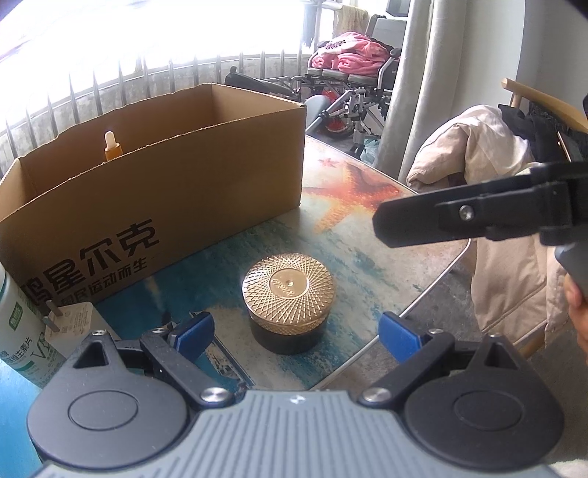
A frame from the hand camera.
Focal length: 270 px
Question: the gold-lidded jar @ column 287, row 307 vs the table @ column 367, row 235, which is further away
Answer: table

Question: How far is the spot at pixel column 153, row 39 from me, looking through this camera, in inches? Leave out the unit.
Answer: 41.1

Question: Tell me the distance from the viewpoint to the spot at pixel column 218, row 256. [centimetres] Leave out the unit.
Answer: 25.1

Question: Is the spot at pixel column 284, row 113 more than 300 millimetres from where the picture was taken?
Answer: No

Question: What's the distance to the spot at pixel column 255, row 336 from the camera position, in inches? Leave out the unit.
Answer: 7.2

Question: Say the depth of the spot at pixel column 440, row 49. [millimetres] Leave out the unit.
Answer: 726

